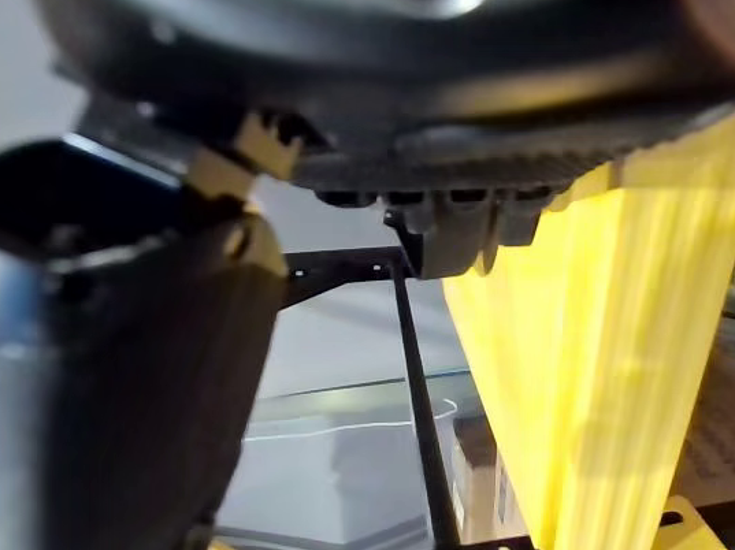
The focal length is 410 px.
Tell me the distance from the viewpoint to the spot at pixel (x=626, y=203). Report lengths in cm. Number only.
9.4
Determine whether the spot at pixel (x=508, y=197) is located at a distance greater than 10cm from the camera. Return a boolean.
false
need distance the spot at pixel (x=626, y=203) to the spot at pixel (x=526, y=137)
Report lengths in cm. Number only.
5.6
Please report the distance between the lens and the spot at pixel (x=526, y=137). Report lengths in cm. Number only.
5.4
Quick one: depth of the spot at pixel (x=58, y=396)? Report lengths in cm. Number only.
4.4
